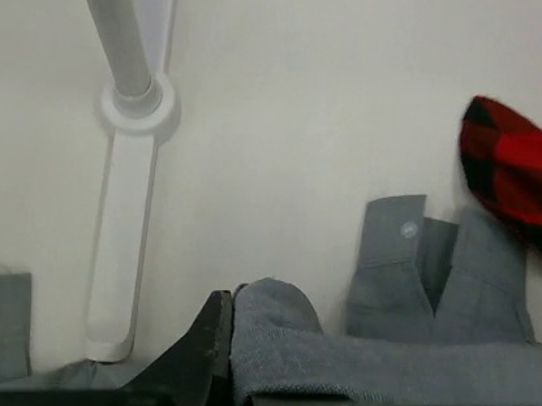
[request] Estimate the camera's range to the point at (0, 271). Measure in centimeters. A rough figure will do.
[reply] 35 centimeters
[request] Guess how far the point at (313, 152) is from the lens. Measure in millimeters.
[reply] 391 millimeters
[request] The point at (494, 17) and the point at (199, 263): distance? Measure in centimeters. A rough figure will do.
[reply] 31 centimeters
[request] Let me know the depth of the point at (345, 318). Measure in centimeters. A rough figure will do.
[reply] 35 centimeters
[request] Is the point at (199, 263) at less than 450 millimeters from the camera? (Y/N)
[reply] Y
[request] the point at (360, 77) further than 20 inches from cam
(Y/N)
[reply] N
